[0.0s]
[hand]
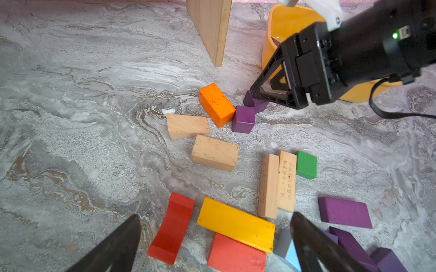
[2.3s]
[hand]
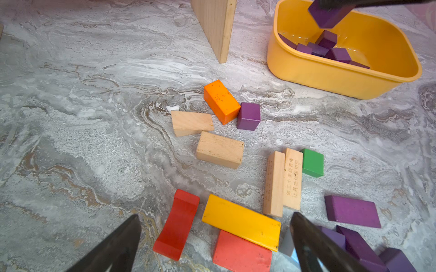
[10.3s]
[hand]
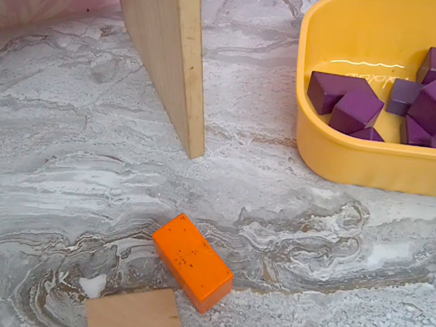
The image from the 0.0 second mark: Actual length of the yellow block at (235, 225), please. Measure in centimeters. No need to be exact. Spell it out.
Nine centimetres
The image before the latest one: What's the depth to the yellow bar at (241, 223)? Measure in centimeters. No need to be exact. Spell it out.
Eighteen centimetres
